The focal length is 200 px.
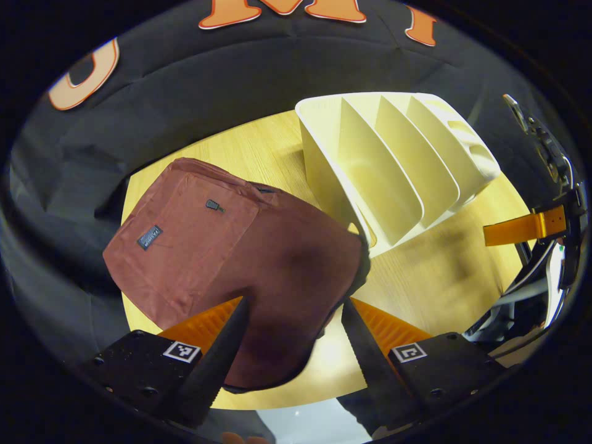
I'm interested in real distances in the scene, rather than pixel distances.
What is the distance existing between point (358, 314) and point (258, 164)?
455mm

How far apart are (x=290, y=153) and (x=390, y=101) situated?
29.4 cm

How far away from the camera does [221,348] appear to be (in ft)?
0.253

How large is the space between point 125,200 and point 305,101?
0.547 meters

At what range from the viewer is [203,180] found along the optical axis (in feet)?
1.078

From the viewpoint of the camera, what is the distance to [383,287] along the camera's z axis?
0.355m

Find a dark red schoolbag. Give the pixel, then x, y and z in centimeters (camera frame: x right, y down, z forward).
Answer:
[217,253], at (-12.2, 5.5, 28.9)

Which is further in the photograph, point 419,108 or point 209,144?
point 209,144

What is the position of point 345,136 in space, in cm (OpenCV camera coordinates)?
(10.0, -19.6, 35.7)

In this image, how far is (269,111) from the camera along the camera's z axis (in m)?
0.486

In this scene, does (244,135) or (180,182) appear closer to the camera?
(180,182)

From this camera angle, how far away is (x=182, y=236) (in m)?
0.299

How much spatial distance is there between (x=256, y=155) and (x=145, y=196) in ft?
0.984

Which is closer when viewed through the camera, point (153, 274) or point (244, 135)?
point (153, 274)

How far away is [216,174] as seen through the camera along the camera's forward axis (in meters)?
0.321

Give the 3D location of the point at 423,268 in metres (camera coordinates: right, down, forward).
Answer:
(0.286, 0.115, 0.362)

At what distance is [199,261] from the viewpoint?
0.283 m

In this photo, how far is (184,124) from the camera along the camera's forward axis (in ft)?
1.290
